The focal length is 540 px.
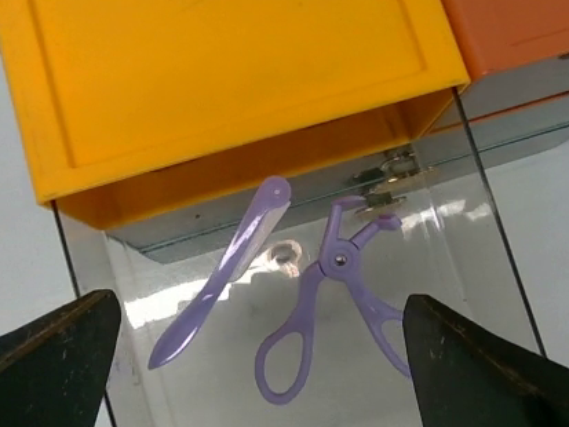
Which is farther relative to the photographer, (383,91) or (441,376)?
(383,91)

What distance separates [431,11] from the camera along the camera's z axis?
0.20 m

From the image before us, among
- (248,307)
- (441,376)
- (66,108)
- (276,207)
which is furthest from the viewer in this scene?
(248,307)

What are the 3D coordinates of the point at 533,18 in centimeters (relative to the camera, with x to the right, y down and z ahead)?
(9.3, -7.3, 20.5)

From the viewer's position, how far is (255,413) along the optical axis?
0.40 metres

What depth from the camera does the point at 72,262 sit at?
0.19 meters

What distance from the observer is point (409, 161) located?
0.957ft

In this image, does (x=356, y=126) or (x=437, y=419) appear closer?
(x=437, y=419)

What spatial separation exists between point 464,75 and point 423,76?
0.01 m

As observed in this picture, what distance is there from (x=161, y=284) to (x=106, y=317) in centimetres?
27.7

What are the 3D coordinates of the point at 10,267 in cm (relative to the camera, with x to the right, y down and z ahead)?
(-21.1, 4.2, 40.9)

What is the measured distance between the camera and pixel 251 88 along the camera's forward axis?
197 millimetres

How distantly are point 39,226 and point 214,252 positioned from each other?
138 mm

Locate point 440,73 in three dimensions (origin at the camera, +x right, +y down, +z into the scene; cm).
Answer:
(5.7, -5.1, 19.9)

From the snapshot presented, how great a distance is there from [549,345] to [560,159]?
0.15 metres

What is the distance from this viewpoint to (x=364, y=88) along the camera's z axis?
0.20 metres

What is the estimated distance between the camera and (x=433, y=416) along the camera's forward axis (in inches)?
4.80

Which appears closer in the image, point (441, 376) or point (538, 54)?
point (441, 376)

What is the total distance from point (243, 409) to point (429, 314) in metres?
0.30

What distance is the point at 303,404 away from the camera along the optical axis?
40.1cm

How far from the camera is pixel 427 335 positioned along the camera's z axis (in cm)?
12.7

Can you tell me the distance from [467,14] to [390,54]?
33mm

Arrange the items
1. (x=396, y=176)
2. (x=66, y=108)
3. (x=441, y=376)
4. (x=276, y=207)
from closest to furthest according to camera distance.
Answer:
(x=441, y=376), (x=66, y=108), (x=276, y=207), (x=396, y=176)
